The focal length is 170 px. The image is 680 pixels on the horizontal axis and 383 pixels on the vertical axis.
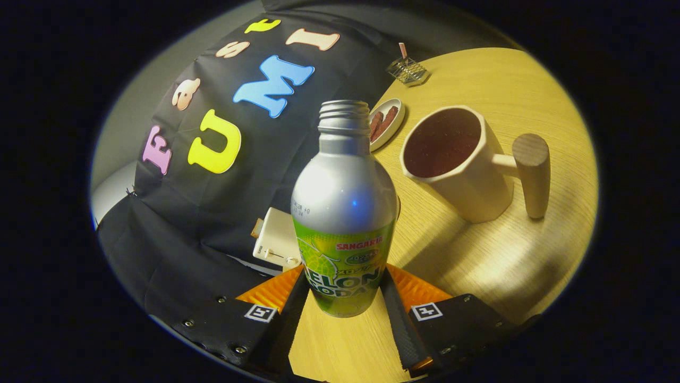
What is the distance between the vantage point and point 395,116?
0.344 metres

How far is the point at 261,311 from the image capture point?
2.52 inches

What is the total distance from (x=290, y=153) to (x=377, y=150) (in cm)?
41.0

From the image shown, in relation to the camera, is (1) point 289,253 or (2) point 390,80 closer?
(1) point 289,253

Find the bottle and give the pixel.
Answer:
(342, 213)

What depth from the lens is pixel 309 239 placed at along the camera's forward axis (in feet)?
0.287

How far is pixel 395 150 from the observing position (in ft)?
1.095

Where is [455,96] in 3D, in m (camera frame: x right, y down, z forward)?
(0.220, -0.233, 0.234)

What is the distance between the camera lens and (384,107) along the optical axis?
446mm

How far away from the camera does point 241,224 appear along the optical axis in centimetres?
72.6

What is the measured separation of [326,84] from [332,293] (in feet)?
2.564

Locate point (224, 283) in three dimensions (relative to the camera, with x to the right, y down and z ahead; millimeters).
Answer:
(-584, 472, 588)

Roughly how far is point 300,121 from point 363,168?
0.669m

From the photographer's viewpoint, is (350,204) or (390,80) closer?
(350,204)

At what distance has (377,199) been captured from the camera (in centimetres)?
8.1

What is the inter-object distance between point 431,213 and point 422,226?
0.84 inches

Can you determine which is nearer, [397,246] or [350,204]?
[350,204]

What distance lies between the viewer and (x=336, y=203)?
0.251ft
